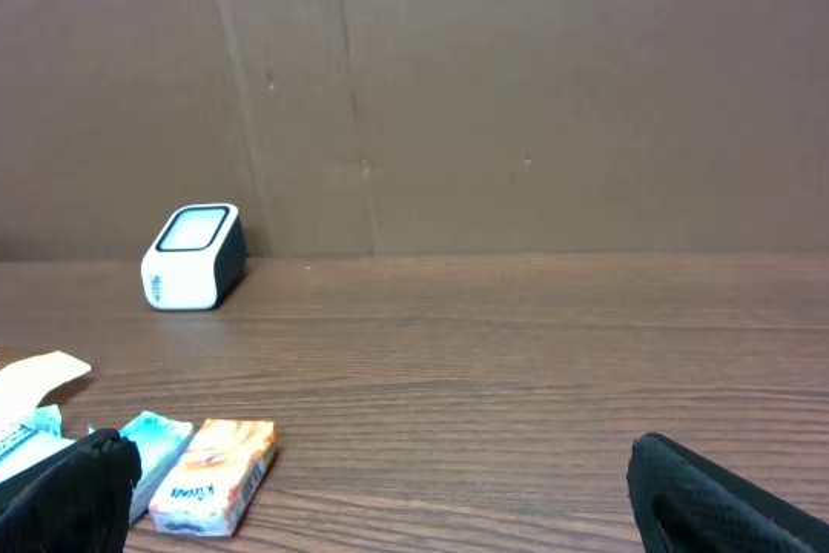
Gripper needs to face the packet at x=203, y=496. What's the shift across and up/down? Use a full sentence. Lining the jaws up with the packet at x=203, y=496 requires a translation of 11.1 centimetres left and 16.7 centimetres down.
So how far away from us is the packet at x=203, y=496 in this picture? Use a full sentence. The camera sees the packet at x=203, y=496 at a depth of 28.9 centimetres.
